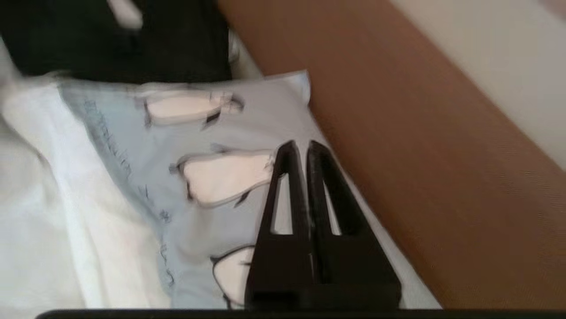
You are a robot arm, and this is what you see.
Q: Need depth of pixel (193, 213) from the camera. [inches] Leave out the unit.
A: 11.7
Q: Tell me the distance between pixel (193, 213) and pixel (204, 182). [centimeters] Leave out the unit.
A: 3.8
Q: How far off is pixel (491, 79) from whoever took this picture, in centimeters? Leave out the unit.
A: 40.1
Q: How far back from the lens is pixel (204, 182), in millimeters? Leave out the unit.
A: 318
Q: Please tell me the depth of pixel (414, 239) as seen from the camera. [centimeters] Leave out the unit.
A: 47.8
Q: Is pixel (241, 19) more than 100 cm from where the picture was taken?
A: No.
